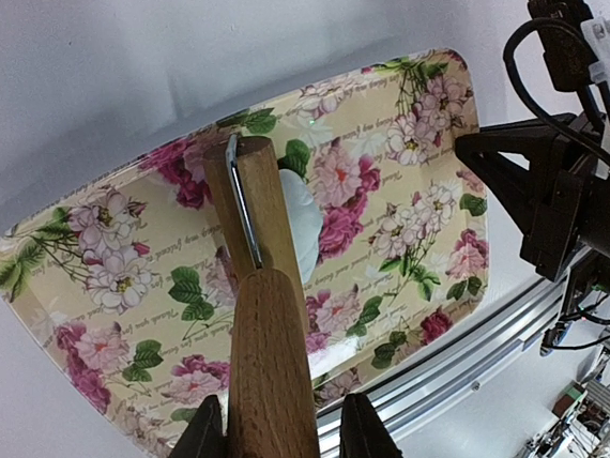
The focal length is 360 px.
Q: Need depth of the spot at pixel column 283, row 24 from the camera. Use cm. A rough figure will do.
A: 17
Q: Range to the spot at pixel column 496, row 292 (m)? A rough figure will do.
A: 0.33
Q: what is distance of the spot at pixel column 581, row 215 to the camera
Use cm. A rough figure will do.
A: 16
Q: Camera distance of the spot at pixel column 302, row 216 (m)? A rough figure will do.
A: 0.19
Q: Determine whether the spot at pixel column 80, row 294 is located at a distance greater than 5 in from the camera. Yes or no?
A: Yes
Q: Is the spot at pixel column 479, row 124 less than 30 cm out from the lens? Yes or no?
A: Yes
